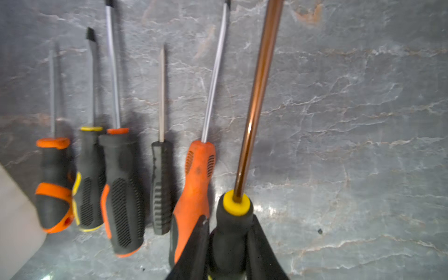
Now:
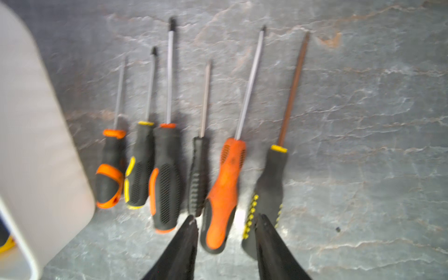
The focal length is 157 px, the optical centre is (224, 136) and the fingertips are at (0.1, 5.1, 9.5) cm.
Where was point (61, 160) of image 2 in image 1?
out of view
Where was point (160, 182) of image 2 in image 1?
[112, 201]
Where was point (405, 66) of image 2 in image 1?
[395, 45]
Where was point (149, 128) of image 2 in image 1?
[95, 135]
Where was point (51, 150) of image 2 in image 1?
out of view
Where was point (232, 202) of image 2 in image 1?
[202, 216]
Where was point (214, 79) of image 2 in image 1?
[171, 69]
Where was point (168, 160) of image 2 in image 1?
[122, 173]
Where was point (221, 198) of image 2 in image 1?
[187, 214]
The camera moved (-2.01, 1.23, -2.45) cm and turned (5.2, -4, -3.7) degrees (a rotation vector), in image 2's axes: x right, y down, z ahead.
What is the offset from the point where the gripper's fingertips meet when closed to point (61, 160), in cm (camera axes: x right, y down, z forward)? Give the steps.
Same point in image 1: out of view, so can't triangulate
Depth by eye ~ 16.8 cm
Right of the camera ~ -17.5 cm
Down from the camera ~ 2.4 cm
From the fingertips = (right, down, depth) - fingertips = (-17.5, 2.4, 16.8) - (0.1, 5.1, 9.5) = (-17.6, -2.7, 7.3) cm
Would closing now pinch that exact spot? no
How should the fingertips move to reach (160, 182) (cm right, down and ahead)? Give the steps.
Same point in image 1: (112, 201)
Lens distortion: small
With the camera's turn undone = (112, 201) rotated by (-5.2, 4, 3.7) degrees = (119, 208)
Parallax in x = 119 - 160 = -41 px
Pixels from centre = 119 - 224 = -105 px
Depth = (focal length * move right - pixels from centre * move ahead) / parallax = (157 * (-2.01) - (-105) * (-2.45)) / (-41) = (-315.57 - 257.25) / (-41) = -572.82 / (-41) = 14.0 cm
Right of the camera ~ -5.7 cm
Down from the camera ~ 3.8 cm
From the fingertips = (right, down, depth) - fingertips = (-5.7, 3.8, 14.0) - (0.1, 5.1, 9.5) = (-5.8, -1.3, 4.5) cm
Would closing now pinch that exact spot? no
